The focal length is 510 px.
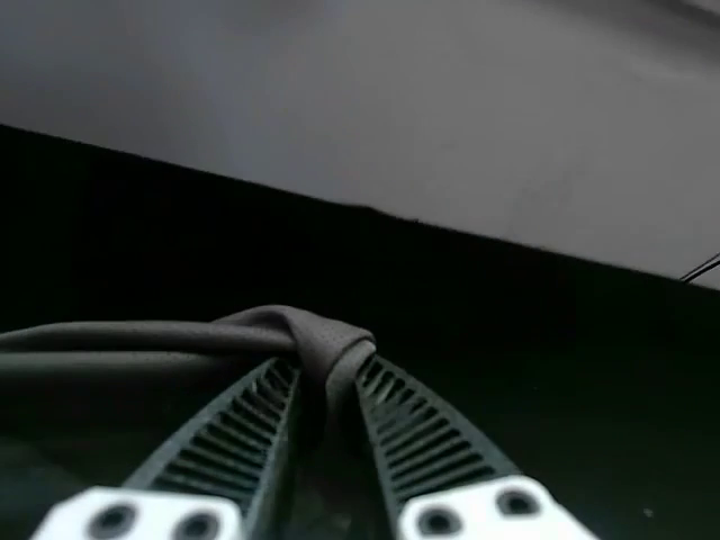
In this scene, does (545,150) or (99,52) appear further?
(545,150)

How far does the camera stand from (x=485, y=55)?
1.301ft

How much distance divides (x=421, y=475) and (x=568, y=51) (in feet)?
1.348

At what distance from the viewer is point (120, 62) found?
1.144 ft

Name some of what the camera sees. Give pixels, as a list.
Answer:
- grey shirt (170, 338)

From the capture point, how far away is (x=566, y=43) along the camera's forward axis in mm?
403

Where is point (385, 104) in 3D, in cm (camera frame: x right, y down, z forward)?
(2.4, -12.4, 39.6)

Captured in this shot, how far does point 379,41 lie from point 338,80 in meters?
0.041

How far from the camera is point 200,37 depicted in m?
0.352

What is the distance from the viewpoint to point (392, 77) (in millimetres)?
390

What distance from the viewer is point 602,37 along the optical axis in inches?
15.93

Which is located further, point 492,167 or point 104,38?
point 492,167

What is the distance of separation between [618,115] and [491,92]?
11.8 centimetres

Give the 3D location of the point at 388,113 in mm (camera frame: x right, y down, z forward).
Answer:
(26, -118, 399)

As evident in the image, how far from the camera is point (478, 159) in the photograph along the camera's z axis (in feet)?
1.403

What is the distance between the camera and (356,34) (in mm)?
372

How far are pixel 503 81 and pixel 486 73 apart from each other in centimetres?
1.6
